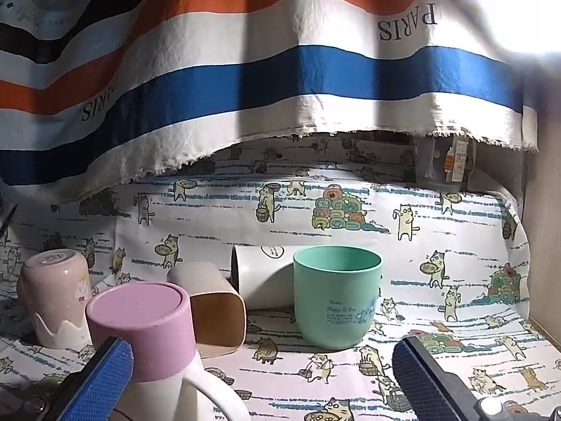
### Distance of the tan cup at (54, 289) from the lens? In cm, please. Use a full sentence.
Along the camera's viewing axis, the tan cup at (54, 289) is 25.9 cm out.

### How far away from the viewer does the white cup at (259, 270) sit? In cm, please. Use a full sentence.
The white cup at (259, 270) lies at roughly 34.6 cm from the camera.

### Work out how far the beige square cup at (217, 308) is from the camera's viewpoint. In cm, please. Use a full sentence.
Measured from the camera, the beige square cup at (217, 308) is 32.0 cm away.

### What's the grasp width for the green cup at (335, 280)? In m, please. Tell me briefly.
The width of the green cup at (335, 280) is 0.081 m.

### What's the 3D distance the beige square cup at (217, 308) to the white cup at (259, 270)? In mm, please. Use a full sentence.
The real-world distance between the beige square cup at (217, 308) and the white cup at (259, 270) is approximately 63 mm.

